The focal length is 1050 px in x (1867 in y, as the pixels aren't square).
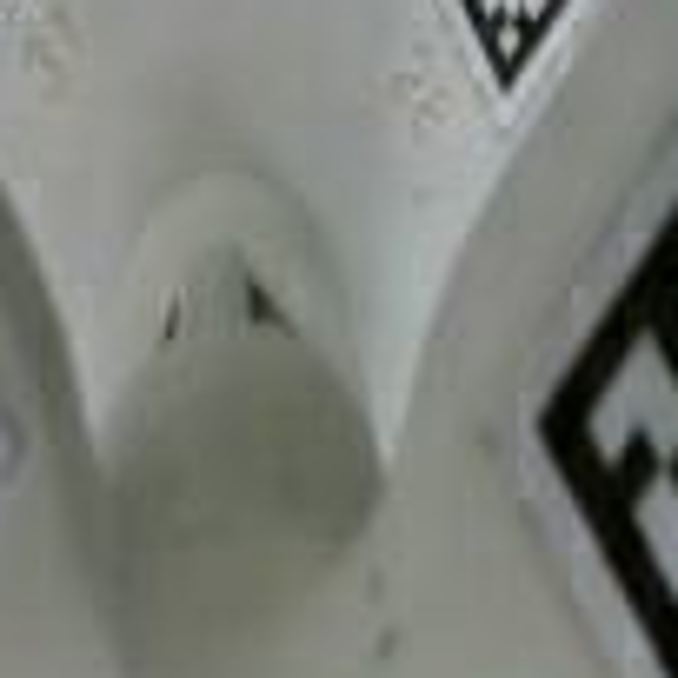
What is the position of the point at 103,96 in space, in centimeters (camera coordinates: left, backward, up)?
(3.9, -17.2, 2.2)

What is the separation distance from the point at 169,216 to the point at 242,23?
2.1cm

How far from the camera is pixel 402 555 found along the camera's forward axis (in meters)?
0.071

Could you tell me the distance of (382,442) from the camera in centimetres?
18.6

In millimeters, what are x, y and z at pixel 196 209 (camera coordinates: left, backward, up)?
(23, -171, 12)

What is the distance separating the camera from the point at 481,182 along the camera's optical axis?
0.182m

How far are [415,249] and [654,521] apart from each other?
0.113 metres

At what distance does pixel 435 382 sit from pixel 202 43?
0.114 m

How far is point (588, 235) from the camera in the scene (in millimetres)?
66

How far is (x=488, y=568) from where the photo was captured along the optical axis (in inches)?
2.72

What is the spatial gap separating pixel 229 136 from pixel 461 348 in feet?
0.377

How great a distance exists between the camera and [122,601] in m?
0.070

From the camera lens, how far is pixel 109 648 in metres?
0.067

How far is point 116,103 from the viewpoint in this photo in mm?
172

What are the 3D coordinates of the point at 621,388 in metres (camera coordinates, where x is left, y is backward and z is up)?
(-0.018, -0.068, -0.002)

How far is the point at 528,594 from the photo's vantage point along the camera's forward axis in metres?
0.070
